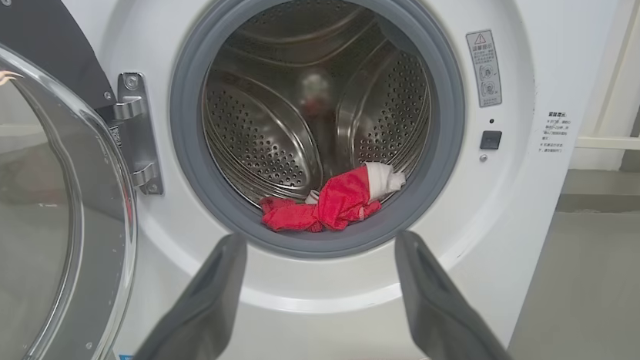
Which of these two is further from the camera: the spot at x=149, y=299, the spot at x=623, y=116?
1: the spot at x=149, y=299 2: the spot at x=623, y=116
2
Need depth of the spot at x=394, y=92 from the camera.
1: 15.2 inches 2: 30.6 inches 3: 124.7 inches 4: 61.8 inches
2
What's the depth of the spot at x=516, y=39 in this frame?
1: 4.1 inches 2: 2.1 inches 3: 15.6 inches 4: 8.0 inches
3
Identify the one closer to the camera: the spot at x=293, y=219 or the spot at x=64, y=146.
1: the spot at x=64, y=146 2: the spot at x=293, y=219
1
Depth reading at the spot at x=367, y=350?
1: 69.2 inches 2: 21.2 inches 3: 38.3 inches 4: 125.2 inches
2
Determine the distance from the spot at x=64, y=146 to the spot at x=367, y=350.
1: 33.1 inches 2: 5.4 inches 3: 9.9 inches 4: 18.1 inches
4
